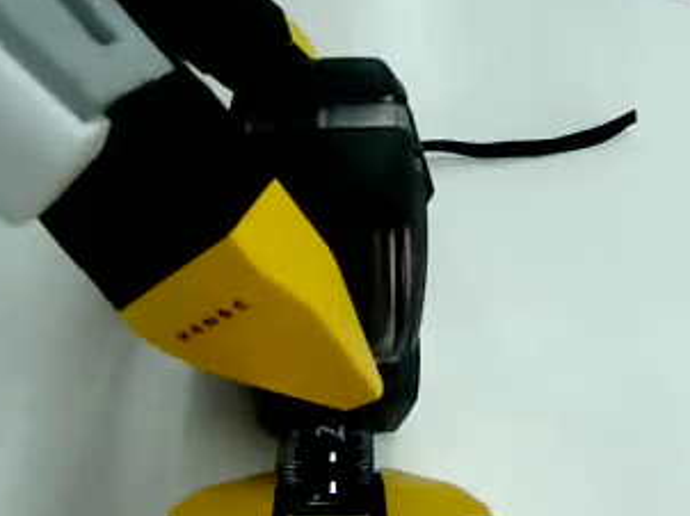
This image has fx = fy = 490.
the case at 362,218 range from camera (cm): 9.8
the spot at 480,485 range from camera (cm): 12.3
the spot at 666,389 range from camera (cm): 13.7
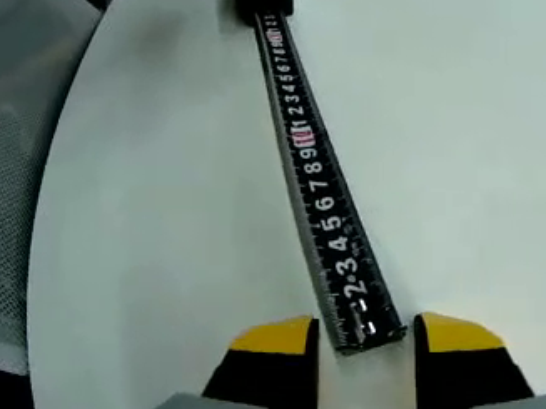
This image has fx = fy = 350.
the blade at 316,181 range from camera (cm): 15.7
the spot at 117,358 range from camera (cm): 15.7
the spot at 316,204 range from camera (cm): 15.0
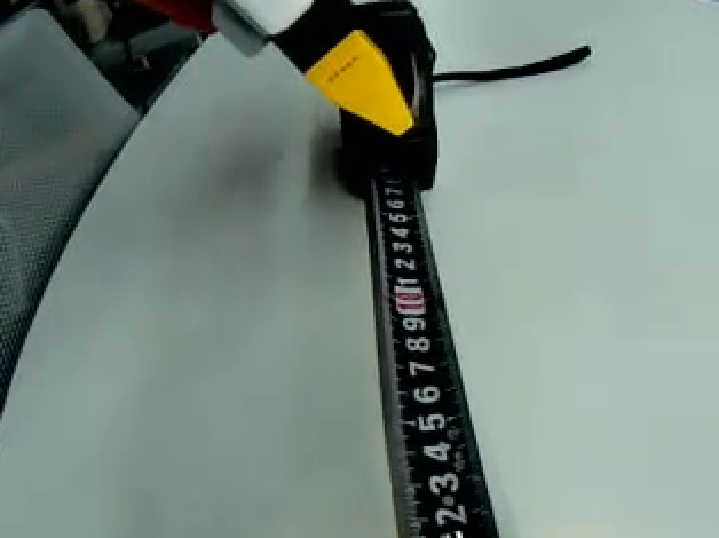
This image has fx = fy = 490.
the spot at 672,342 range from camera (cm): 15.0
the spot at 509,257 range from camera (cm): 19.6
the dark numbered blade at 422,410 range from camera (cm): 14.1
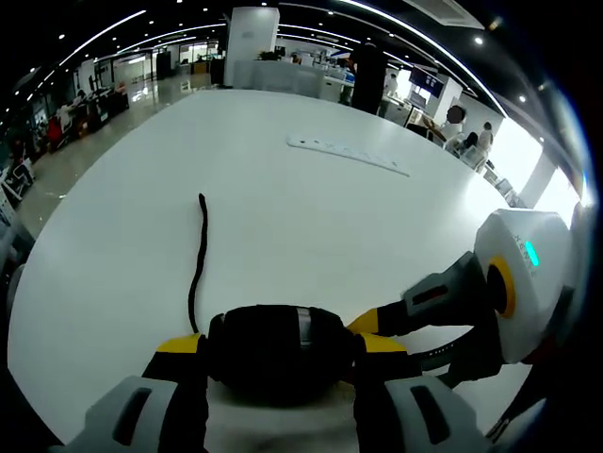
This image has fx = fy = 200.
the tape measure at 275,362 range from camera (cm): 7.9
the spot at 366,180 range from camera (cm): 31.1
the spot at 431,253 range from camera (cm): 23.5
